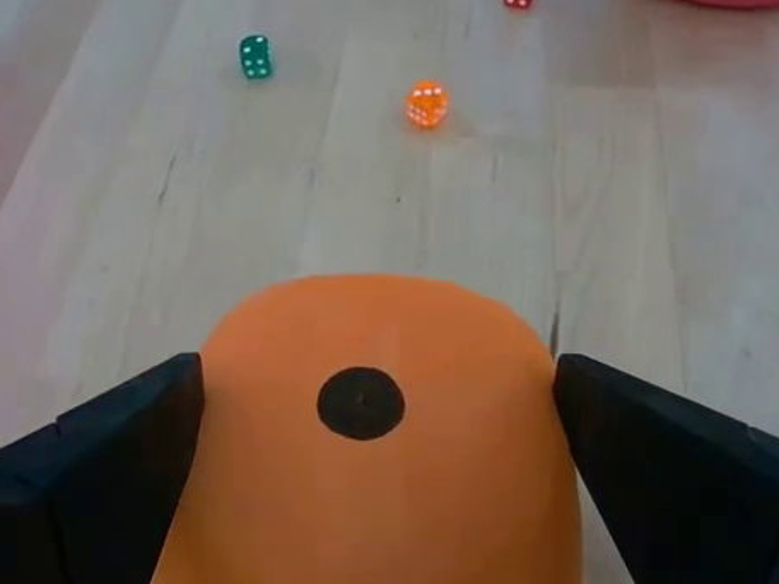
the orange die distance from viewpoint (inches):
10.6
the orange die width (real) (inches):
0.8
